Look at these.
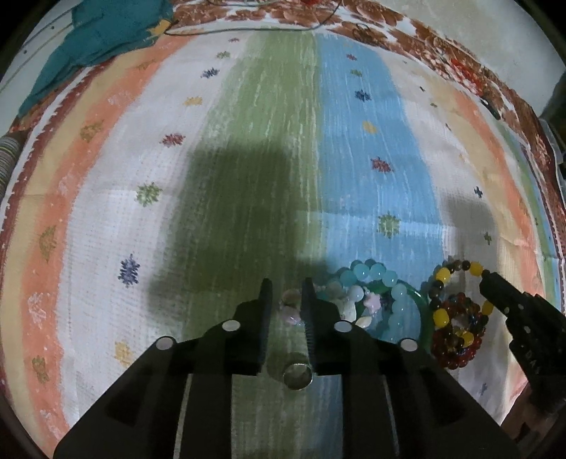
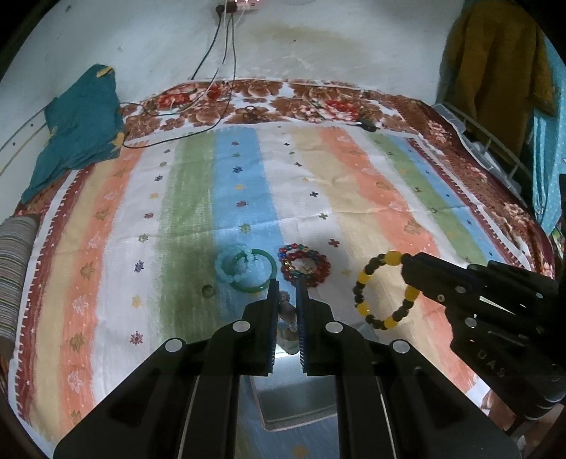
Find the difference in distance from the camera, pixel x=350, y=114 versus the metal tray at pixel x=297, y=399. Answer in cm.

53.5

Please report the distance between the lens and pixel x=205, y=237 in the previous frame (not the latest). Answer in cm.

13.6

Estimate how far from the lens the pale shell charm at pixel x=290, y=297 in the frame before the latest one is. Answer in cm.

13.3

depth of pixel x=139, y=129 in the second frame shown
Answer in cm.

57.1

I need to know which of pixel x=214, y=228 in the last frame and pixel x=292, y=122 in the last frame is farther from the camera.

pixel x=292, y=122 in the last frame

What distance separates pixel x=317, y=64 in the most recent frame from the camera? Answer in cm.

74.3

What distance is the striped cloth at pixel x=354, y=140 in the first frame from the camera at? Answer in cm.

18.5

